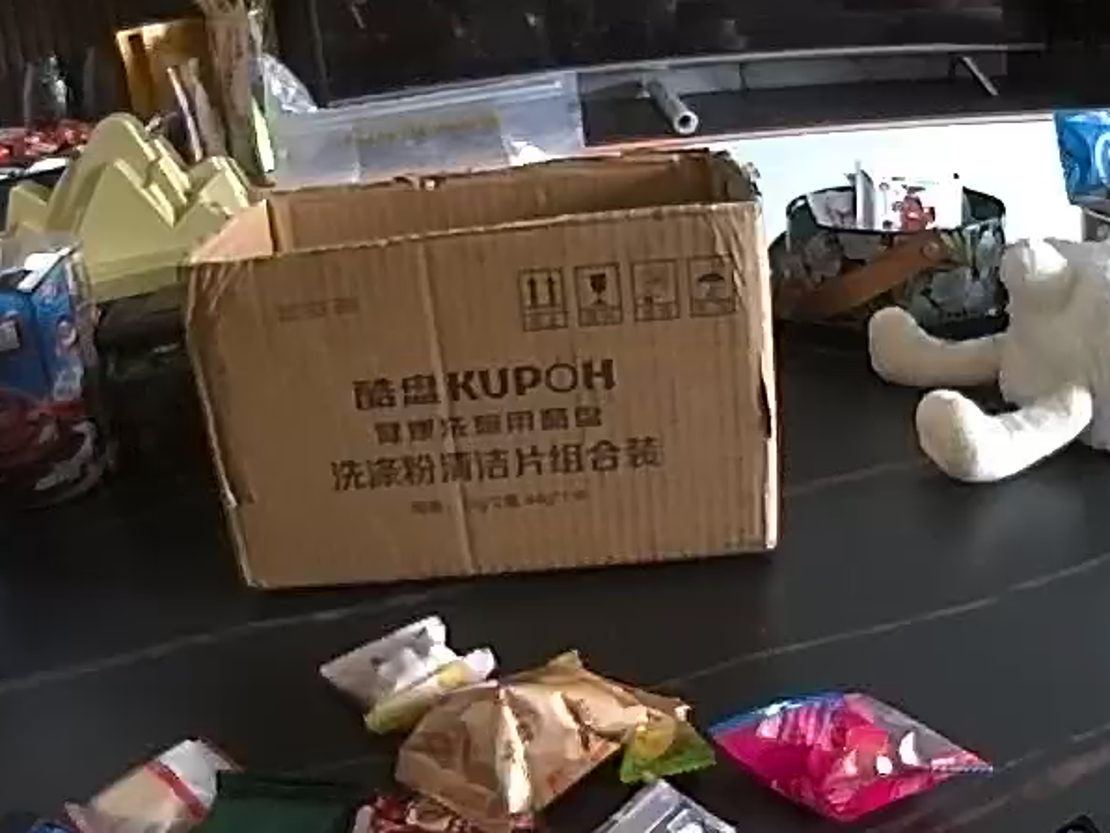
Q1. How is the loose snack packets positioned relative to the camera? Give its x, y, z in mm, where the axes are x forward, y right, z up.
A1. [332, -10, -96]

